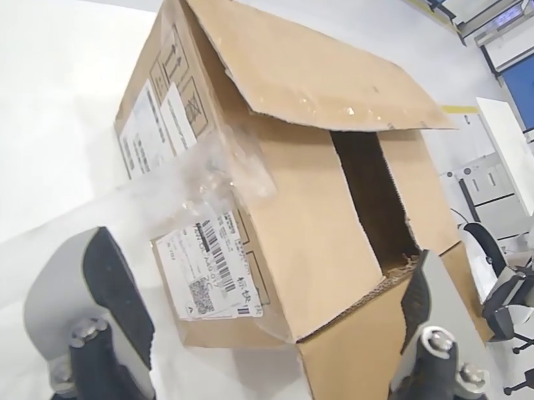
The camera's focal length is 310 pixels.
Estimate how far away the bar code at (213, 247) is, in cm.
20.4
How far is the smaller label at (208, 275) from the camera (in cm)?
22.3
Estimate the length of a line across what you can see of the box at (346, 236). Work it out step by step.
Actual span ≈ 39.9 cm
Edge pixels: (119, 141), (473, 290)
Apparent span = √((473 - 119)² + (290 - 141)²) = 384 px
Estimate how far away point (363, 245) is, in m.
0.239
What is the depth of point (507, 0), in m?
4.254
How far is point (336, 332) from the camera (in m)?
0.191
